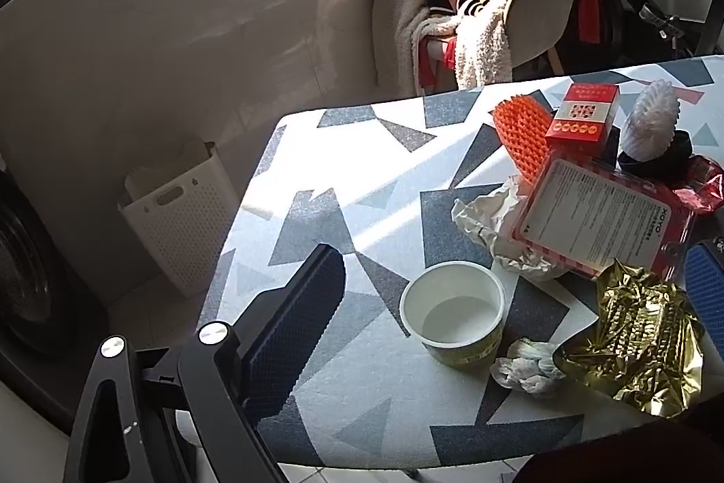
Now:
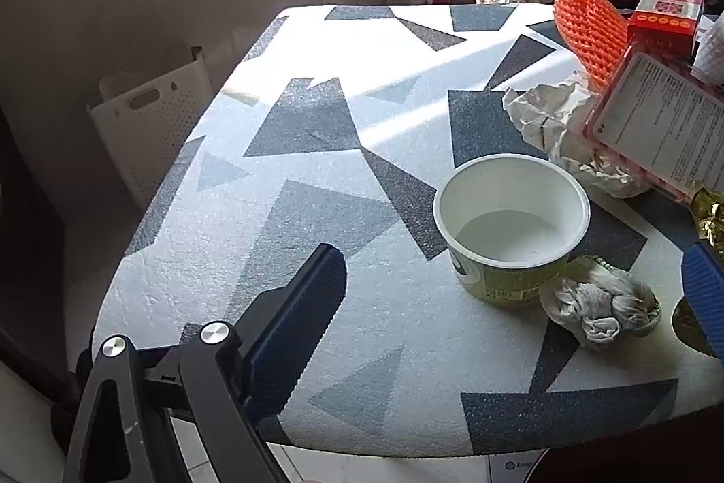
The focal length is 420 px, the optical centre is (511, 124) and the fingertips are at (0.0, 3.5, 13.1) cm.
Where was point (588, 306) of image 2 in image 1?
[520, 372]
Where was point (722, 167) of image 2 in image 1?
[633, 245]
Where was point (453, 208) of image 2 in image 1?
[416, 303]
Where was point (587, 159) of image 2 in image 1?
[516, 255]
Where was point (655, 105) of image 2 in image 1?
[572, 202]
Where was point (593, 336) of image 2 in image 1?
[527, 389]
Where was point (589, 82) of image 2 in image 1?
[519, 188]
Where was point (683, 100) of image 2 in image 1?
[596, 194]
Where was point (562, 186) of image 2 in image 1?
[492, 284]
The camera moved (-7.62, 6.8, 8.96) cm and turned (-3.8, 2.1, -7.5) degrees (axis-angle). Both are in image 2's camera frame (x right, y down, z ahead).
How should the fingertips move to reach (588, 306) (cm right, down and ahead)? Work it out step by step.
In image 1: (520, 372)
Lens distortion: too large to triangulate
Depth by eye ≈ 19.9 cm
Right of the camera ≈ 4.0 cm
Down from the camera ≈ 9.3 cm
Offset = (right, down, depth) - fingertips = (4.0, 9.3, 19.9) - (0.0, 3.5, 13.1) = (4.0, 5.8, 6.8) cm
Between the fingers? no
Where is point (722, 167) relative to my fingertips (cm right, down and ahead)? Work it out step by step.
In image 1: (633, 245)
Lens distortion: too large to triangulate
Depth by eye ≈ 29.4 cm
Right of the camera ≈ 16.3 cm
Down from the camera ≈ 3.3 cm
Offset = (right, down, depth) - fingertips = (16.3, 3.3, 29.4) - (0.0, 3.5, 13.1) = (16.3, -0.2, 16.3) cm
Between the fingers? no
